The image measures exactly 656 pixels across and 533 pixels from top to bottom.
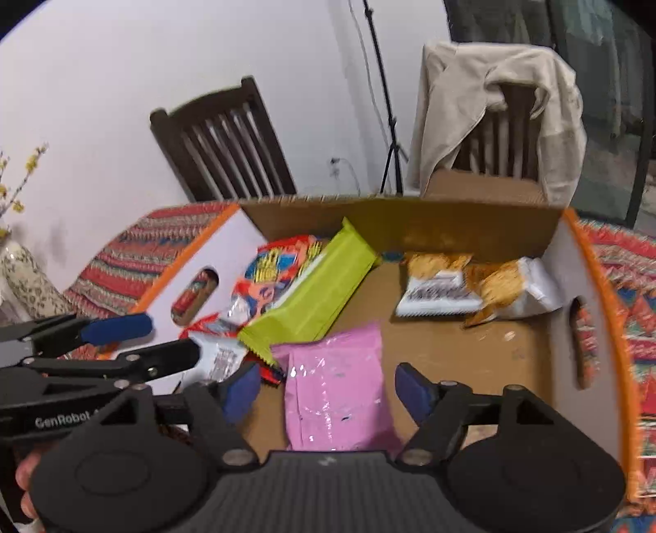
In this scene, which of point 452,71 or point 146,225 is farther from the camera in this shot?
point 452,71

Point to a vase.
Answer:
(25, 279)

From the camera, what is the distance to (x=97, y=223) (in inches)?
20.27

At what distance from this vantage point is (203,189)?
27.91 inches

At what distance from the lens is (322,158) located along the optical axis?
1283 mm

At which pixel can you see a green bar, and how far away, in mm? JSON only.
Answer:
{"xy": [316, 299], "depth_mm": 228}

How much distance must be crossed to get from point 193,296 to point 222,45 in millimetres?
903

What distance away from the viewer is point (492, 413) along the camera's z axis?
0.259ft

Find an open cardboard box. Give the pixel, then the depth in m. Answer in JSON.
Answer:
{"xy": [566, 287], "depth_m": 0.172}

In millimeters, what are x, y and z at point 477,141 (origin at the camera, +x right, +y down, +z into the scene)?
(469, -487, 788)

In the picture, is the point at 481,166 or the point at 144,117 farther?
the point at 481,166

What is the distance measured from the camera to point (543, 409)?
6.6cm

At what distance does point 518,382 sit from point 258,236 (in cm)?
28.7

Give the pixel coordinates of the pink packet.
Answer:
(336, 394)

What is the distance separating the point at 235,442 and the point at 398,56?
5.225 feet

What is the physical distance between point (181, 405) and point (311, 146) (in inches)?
51.29

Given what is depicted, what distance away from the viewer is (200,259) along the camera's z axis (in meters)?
0.266

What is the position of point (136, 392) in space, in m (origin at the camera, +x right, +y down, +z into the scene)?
(-0.058, 0.029, 0.075)

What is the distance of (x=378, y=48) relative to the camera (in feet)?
3.235

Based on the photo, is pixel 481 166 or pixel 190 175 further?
pixel 481 166

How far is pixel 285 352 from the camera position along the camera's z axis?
19.9 centimetres
